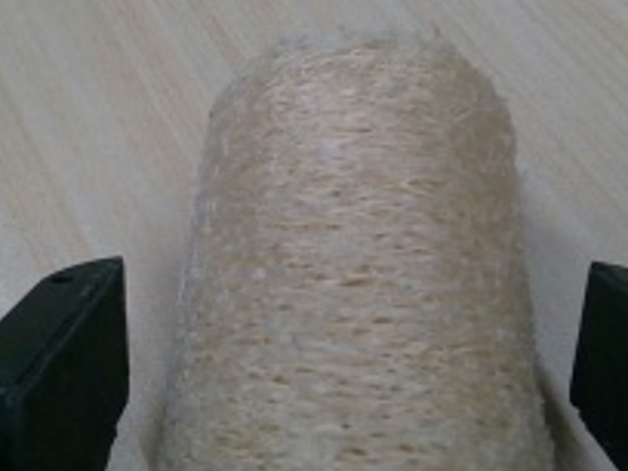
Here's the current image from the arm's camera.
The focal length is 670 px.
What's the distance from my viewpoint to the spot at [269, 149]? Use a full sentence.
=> The z-distance from the camera to the spot at [269, 149] is 8.1 cm.
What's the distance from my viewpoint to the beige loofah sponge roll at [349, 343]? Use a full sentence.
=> The z-distance from the camera to the beige loofah sponge roll at [349, 343] is 6.9 cm.
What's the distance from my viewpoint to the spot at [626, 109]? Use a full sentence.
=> The z-distance from the camera to the spot at [626, 109] is 13.5 cm.
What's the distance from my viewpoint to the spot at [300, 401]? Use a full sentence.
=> The z-distance from the camera to the spot at [300, 401] is 6.8 cm.
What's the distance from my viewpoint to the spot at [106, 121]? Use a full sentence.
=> The z-distance from the camera to the spot at [106, 121] is 13.4 cm.
